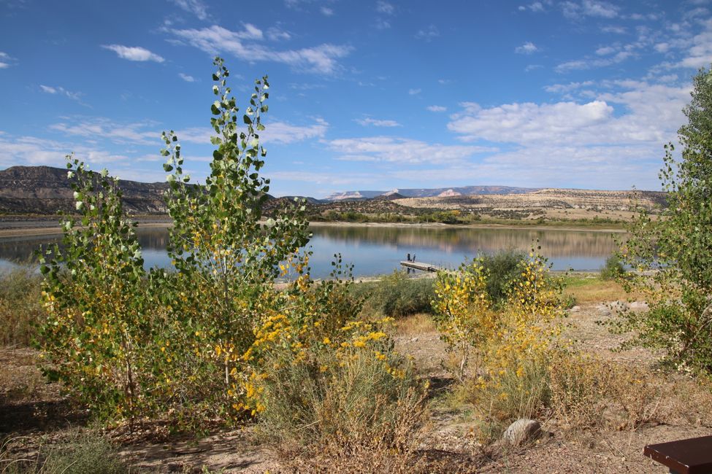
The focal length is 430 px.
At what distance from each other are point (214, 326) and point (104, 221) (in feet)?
5.42

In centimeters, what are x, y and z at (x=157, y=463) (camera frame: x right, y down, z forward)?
(-196, 223, 424)

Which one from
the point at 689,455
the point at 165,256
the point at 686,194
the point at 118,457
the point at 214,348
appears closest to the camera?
the point at 689,455

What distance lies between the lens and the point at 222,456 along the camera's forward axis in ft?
14.3

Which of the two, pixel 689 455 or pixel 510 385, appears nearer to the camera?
pixel 689 455

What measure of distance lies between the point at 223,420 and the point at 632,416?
4674 millimetres

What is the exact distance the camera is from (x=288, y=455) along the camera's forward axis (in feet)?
12.5

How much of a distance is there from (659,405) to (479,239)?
62543mm

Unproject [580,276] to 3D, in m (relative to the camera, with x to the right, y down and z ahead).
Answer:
(15.84, 2.75, 30.31)

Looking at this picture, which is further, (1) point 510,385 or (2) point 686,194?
(2) point 686,194

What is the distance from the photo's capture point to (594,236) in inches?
2950

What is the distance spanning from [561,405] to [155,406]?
4.48 m

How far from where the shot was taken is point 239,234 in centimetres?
482

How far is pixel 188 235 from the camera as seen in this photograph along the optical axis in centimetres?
529

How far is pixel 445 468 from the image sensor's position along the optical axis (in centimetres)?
369

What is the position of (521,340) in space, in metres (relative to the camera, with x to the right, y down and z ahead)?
(2.22, 1.40, 5.79)

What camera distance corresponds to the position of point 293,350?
4.75 meters

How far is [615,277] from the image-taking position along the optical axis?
7.01 meters

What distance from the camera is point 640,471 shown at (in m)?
3.71

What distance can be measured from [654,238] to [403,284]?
38.5ft

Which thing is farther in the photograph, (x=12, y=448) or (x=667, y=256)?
(x=667, y=256)

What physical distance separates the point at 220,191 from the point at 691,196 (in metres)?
6.52

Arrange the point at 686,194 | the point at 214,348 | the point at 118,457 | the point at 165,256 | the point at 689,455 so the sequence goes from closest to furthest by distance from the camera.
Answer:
the point at 689,455 → the point at 118,457 → the point at 214,348 → the point at 686,194 → the point at 165,256
